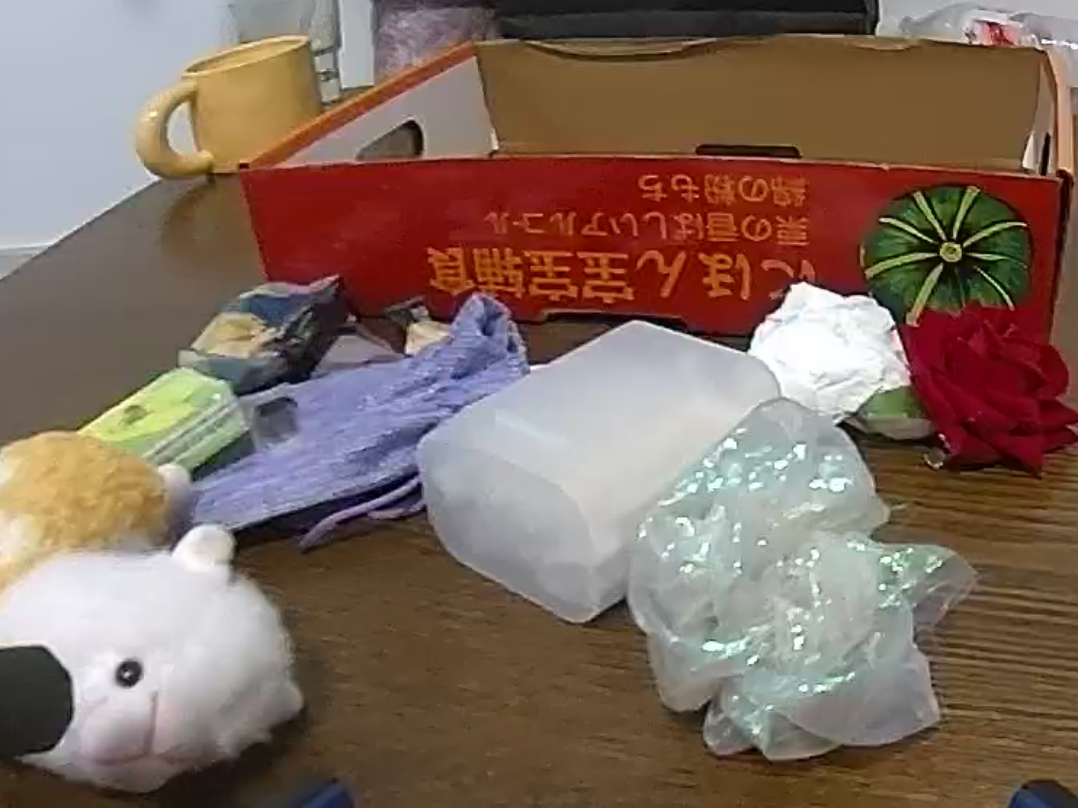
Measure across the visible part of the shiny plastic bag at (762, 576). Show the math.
True size ≈ 7.5 cm
Edge pixels: (675, 484), (911, 734)
Size in pixels = √((911 − 675)² + (734 − 484)²) = 344 px
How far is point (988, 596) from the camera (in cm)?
27.3
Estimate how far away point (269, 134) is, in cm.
65.4
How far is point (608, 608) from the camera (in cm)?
27.1
